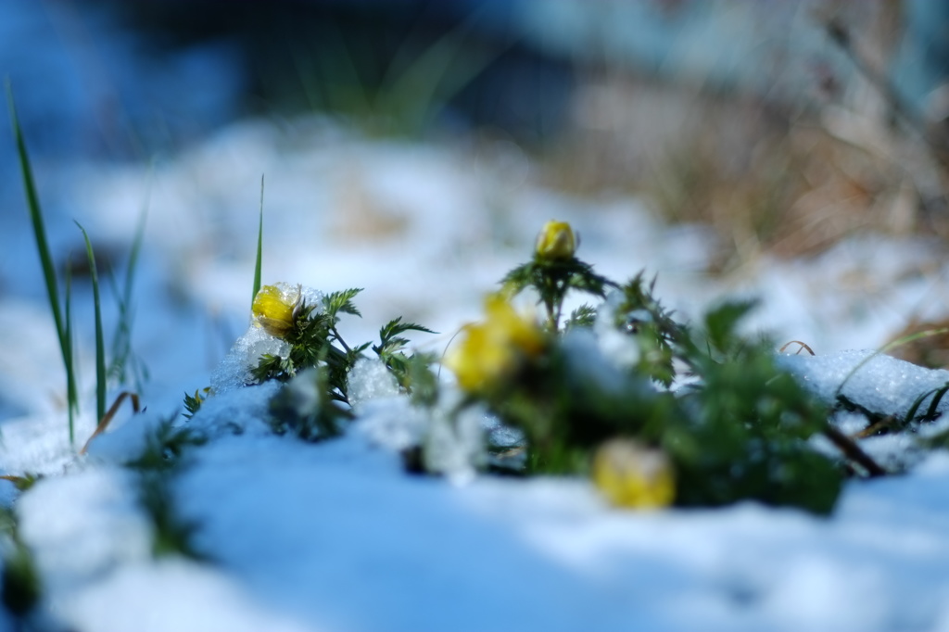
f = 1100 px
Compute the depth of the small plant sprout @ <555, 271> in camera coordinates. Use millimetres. Around 415 millimetres.
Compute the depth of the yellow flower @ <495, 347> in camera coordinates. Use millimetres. Around 343 millimetres.
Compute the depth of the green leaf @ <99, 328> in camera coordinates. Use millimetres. Around 511 millimetres.
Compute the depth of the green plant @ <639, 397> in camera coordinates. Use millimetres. Around 342 millimetres.
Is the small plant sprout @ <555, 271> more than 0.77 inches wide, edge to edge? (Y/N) Y.
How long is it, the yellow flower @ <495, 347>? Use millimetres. Around 29 millimetres.
